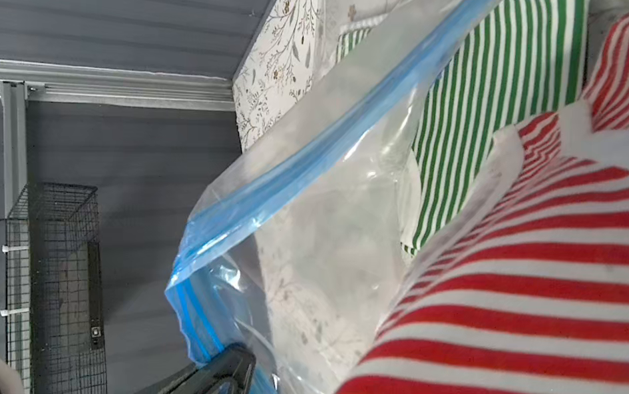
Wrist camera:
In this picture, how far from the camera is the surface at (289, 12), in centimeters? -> Somewhere near 63.8 centimeters.
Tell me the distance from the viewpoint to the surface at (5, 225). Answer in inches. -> 26.6 inches.
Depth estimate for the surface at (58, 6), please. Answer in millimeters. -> Approximately 662 millimeters.
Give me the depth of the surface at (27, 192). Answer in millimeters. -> The camera is 713 millimeters from the surface at (27, 192).
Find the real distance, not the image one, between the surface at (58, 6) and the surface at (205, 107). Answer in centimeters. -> Estimated: 29.5 centimeters.
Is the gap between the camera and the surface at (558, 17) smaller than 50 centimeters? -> yep
